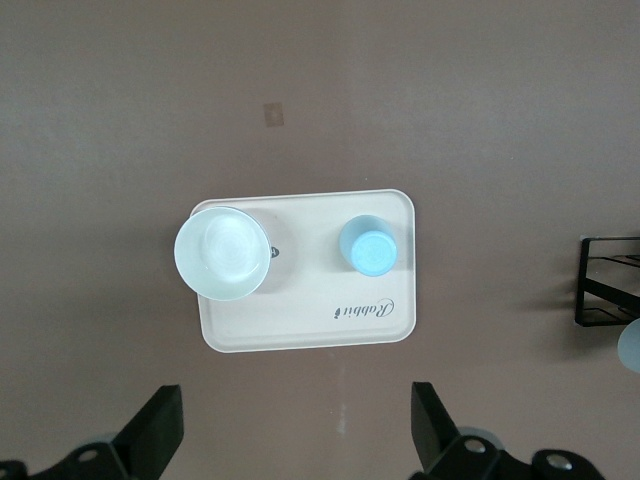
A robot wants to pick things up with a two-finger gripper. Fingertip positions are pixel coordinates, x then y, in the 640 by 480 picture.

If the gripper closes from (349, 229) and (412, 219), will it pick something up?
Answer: No

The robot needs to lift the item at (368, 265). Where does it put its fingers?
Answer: [[342, 265], [393, 227]]

